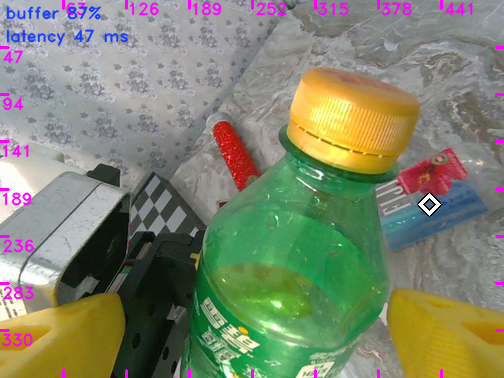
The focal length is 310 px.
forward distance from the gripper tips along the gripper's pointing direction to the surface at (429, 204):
151 mm.
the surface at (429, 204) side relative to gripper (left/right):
Right.
